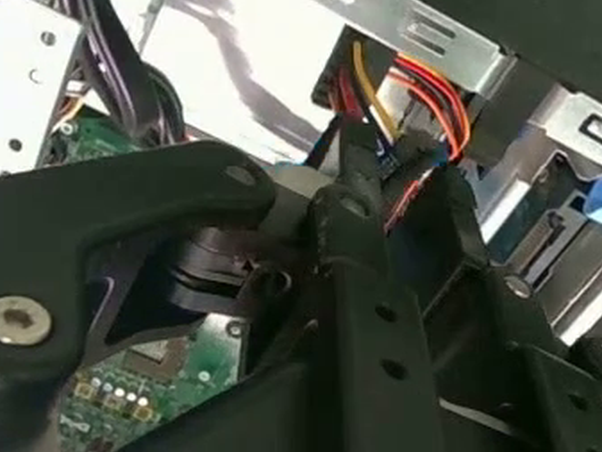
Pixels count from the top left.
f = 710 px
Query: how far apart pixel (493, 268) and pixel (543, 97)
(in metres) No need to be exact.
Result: 0.04 metres
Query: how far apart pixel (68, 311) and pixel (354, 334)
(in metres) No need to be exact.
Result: 0.03 metres
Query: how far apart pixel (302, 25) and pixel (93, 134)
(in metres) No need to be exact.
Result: 0.11 metres
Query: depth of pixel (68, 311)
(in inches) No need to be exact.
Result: 3 inches
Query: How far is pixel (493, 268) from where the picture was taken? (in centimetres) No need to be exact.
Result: 13 centimetres
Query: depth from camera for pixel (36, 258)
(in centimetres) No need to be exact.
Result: 8 centimetres
